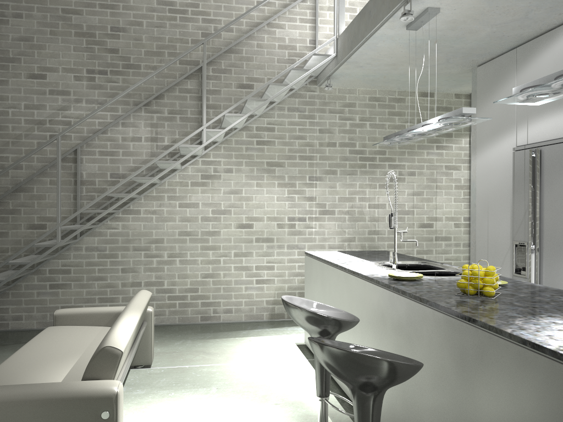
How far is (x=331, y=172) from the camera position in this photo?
6.30 metres

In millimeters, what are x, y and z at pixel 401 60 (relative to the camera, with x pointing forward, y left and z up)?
(5143, -1267, 1592)

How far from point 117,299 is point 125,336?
3.25m

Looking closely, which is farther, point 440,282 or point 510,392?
point 440,282

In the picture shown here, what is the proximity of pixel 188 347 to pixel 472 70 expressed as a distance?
4.29 meters

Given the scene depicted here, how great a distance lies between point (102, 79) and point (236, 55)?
1633 mm

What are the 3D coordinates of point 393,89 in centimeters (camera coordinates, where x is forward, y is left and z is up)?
(643, -148, 160)

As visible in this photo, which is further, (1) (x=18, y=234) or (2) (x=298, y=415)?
(1) (x=18, y=234)

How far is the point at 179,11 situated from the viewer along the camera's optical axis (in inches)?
234

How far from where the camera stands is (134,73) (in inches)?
231

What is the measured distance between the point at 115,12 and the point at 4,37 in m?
1.28

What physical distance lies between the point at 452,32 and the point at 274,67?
2443mm

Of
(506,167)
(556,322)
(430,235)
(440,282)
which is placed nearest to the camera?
(556,322)

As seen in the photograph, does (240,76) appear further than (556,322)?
Yes

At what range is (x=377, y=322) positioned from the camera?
3.07 meters

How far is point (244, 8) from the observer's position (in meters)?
6.09

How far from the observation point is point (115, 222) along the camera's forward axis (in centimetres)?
583

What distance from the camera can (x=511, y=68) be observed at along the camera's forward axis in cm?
476

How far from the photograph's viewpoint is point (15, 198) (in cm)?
564

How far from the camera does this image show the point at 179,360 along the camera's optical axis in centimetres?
457

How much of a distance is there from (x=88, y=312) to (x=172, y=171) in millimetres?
2212

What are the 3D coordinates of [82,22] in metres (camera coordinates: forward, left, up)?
(5.76, 2.35, 2.23)

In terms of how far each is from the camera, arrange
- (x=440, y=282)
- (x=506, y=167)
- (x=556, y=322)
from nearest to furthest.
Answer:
(x=556, y=322)
(x=440, y=282)
(x=506, y=167)
